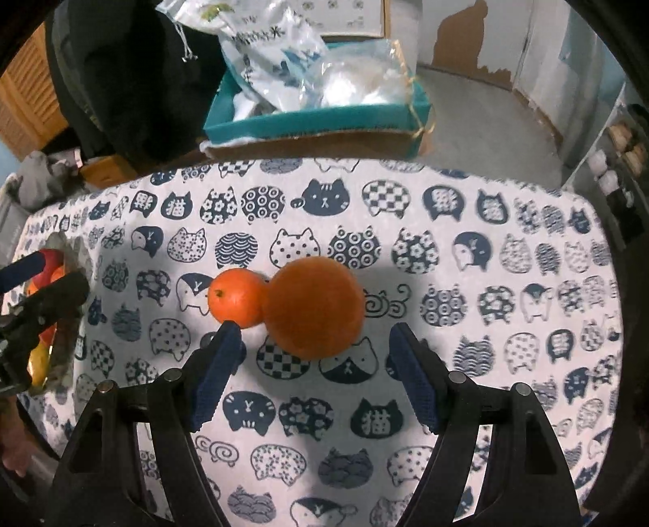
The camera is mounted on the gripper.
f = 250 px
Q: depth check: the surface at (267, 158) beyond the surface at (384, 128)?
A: yes
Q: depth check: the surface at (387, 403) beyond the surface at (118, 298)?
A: no
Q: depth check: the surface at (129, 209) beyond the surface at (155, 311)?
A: yes
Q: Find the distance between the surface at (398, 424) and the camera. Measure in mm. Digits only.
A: 148
